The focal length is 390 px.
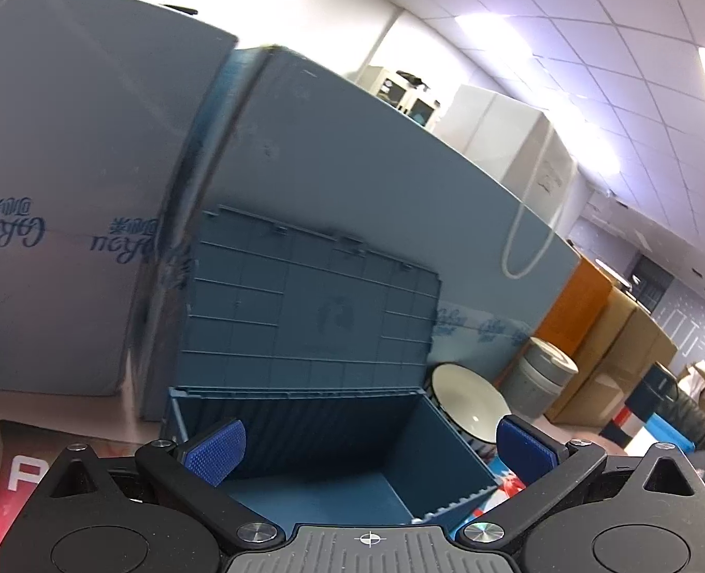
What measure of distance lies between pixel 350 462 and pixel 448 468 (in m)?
0.090

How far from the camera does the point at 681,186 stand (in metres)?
2.942

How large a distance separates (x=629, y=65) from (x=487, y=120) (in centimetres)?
284.7

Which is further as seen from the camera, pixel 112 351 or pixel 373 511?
pixel 373 511

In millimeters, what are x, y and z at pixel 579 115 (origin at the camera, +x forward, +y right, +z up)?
(3444, 2454, 1965)

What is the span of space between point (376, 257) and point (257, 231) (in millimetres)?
94

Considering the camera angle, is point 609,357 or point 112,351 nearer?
point 112,351

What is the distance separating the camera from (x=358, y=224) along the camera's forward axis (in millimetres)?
257

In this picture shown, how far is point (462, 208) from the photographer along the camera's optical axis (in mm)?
299

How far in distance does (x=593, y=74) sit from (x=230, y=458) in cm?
361.6

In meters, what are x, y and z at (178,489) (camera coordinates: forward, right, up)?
(0.070, -0.039, -0.043)

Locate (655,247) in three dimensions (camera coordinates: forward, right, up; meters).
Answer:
(4.600, 4.608, 0.743)

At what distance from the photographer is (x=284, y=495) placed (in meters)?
0.260

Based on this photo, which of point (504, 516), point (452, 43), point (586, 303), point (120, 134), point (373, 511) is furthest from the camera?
point (452, 43)

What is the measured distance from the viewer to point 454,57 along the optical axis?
12.108 ft

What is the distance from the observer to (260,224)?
0.211 metres

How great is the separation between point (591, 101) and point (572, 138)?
1.362 metres

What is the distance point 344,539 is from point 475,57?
15.363 ft

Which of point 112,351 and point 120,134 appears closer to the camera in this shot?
point 120,134

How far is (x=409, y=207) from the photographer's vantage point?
10.70 inches

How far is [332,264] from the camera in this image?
24.7 cm

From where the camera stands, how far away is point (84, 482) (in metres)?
0.073

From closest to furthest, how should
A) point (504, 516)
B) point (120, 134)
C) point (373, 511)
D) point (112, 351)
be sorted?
point (504, 516) < point (120, 134) < point (112, 351) < point (373, 511)
